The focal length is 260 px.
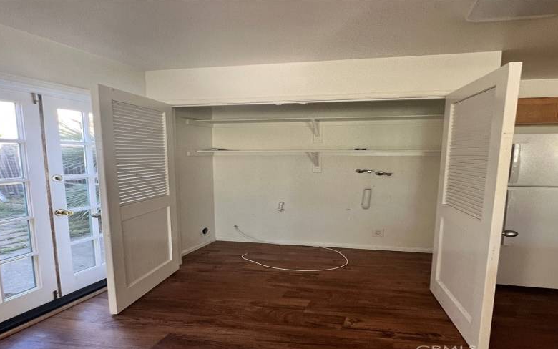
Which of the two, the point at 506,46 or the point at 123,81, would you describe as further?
the point at 123,81

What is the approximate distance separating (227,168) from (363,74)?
7.44 feet

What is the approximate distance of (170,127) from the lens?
260 centimetres

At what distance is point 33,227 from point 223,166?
2.15 meters

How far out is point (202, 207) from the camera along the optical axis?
11.6 feet

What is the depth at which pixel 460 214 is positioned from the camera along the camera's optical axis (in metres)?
1.85

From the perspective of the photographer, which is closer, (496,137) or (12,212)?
(496,137)

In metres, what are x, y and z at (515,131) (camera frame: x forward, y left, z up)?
(2.73, -2.52, 0.45)

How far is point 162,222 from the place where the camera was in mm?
2520

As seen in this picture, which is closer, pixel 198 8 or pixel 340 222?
pixel 198 8

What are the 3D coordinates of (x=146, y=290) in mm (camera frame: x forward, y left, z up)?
(2339, 1215, -1065)

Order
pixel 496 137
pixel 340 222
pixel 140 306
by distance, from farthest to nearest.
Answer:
pixel 340 222 → pixel 140 306 → pixel 496 137

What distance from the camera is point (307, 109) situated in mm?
3323

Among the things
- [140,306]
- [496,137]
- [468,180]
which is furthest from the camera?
[140,306]

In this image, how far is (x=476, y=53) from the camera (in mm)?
2081

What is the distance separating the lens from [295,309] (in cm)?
211

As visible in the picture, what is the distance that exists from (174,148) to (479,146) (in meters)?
2.77

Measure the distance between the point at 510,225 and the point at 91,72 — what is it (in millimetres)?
3995

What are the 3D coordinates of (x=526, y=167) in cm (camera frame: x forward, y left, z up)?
(227, -219, 6)

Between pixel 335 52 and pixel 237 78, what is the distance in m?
0.94

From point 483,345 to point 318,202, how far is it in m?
2.20

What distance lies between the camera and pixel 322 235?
11.7ft

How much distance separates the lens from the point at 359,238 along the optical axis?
3452 millimetres
